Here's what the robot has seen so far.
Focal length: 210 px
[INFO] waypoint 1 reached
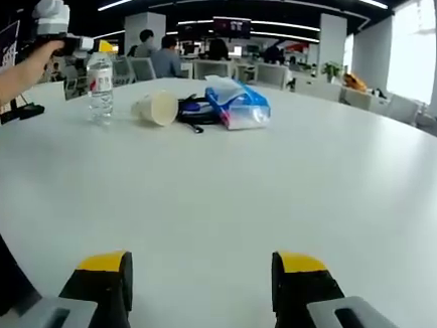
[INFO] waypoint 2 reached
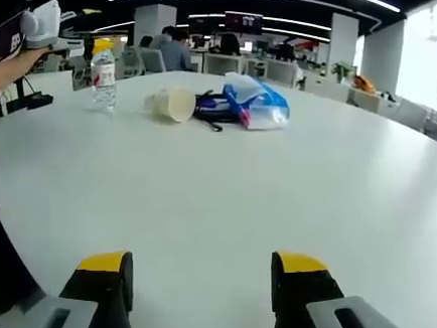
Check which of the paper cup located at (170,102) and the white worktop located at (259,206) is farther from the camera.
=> The paper cup lies farther out.
